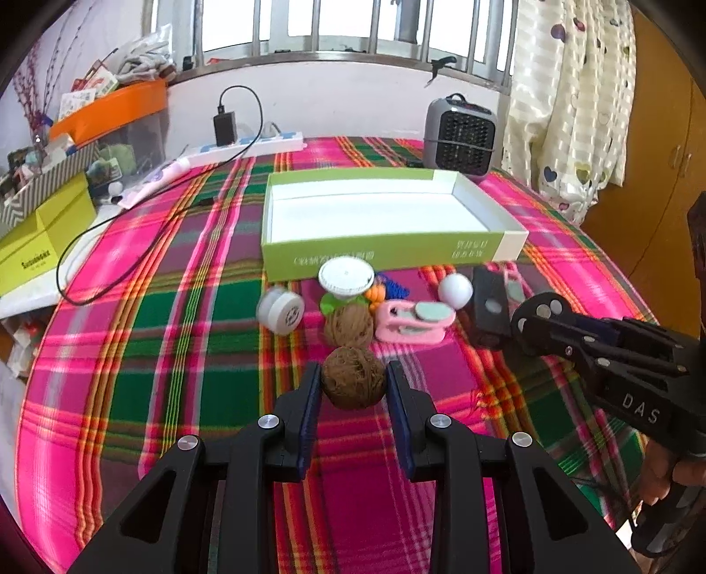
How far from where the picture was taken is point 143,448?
0.105 m

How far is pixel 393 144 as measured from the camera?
1.722 ft

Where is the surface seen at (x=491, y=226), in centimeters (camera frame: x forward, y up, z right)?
(27.0, 8.3, 15.6)

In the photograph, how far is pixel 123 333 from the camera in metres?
0.157

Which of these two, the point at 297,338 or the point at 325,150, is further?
the point at 325,150

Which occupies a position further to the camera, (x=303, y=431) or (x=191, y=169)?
(x=191, y=169)

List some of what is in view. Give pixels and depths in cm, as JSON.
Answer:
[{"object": "tabletop", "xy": [198, 335], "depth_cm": 16.4}, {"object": "brown walnut", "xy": [351, 383], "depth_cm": 10.5}, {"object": "green box", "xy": [384, 254], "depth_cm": 20.4}]

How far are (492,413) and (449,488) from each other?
106 mm

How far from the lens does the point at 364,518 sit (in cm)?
9.7

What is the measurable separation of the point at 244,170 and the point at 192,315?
305 millimetres

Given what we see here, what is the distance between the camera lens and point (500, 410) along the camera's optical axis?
0.137m

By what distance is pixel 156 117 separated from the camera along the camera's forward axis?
0.387m

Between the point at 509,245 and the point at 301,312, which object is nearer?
the point at 301,312

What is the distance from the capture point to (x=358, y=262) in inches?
6.89

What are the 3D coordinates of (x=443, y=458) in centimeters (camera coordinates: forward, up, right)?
(6.5, -4.5, 2.6)

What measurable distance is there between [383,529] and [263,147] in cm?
54.4

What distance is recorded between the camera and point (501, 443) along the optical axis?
0.068m

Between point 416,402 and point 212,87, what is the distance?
72.1 centimetres
